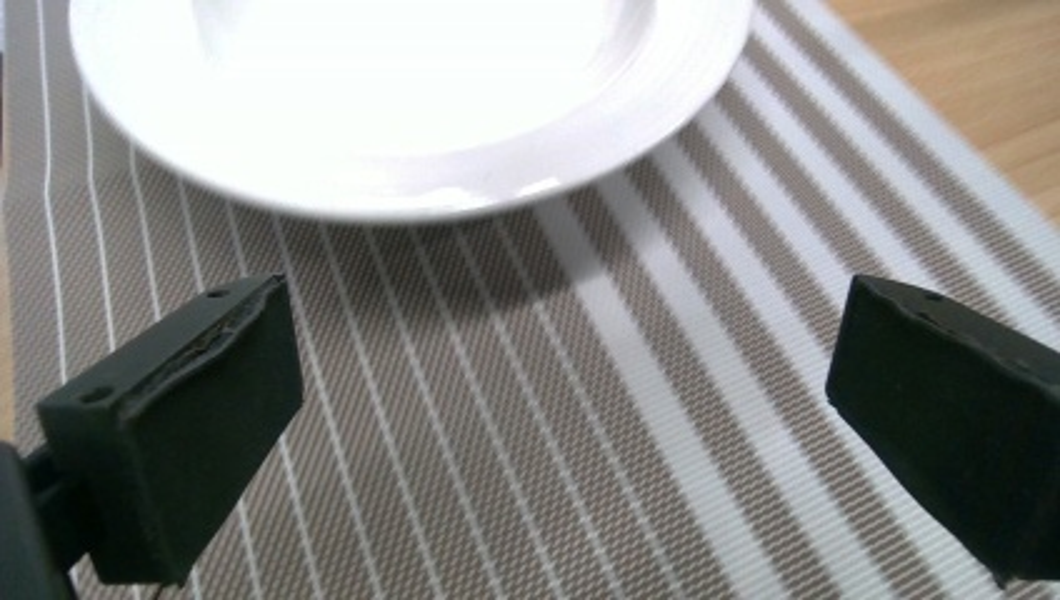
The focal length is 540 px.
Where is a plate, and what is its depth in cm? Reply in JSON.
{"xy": [413, 101], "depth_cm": 18.6}
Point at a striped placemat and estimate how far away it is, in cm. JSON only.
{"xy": [538, 423], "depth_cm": 14.2}
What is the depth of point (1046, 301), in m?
0.160
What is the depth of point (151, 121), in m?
0.141
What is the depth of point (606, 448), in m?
0.140
